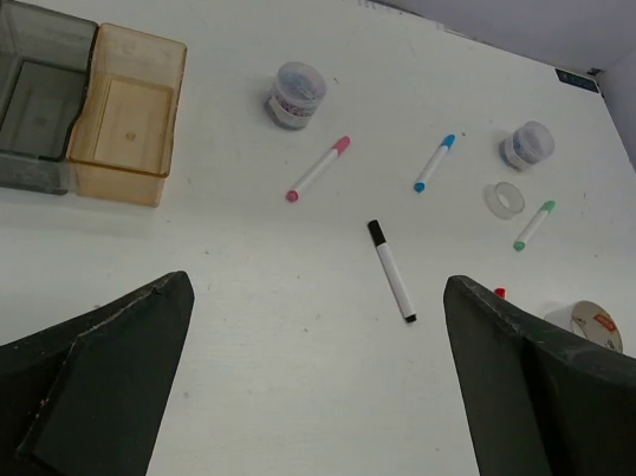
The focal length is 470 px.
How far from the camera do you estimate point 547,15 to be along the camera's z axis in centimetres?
80.3

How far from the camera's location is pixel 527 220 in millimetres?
649

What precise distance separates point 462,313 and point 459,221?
496 millimetres

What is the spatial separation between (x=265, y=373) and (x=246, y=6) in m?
0.477

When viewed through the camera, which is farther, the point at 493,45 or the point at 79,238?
the point at 493,45

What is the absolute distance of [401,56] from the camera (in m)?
0.697

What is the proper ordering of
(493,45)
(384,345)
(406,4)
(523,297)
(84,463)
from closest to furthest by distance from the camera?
1. (84,463)
2. (384,345)
3. (523,297)
4. (406,4)
5. (493,45)

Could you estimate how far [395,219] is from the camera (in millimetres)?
560

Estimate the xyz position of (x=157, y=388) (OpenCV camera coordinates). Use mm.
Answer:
(-43, 40, 126)

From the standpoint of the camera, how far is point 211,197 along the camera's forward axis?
482 mm

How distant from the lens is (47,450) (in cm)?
7.9

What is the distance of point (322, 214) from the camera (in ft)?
1.720

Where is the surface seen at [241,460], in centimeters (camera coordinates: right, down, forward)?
(-6.4, 18.7, 39.3)

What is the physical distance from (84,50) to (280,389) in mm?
381

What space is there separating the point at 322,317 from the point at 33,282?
0.258m

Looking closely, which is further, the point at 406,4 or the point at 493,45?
the point at 493,45

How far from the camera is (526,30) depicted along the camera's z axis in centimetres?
82.9

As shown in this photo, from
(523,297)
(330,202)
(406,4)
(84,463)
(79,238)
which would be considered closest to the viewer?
(84,463)

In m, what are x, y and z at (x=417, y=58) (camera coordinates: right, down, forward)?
(0.156, -0.279, 0.711)

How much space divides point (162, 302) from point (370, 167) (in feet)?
1.564

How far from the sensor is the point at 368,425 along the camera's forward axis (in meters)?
0.444

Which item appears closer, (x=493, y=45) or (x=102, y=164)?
(x=102, y=164)

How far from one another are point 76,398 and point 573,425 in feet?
0.280
